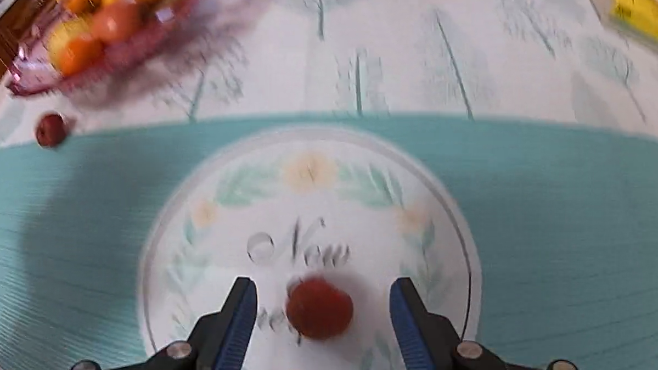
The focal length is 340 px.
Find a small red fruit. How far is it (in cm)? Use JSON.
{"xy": [316, 306], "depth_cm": 14.6}
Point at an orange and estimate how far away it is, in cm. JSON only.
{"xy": [82, 51], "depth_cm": 21.1}
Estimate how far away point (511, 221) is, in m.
0.183
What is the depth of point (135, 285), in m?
0.186
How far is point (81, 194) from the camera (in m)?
0.221
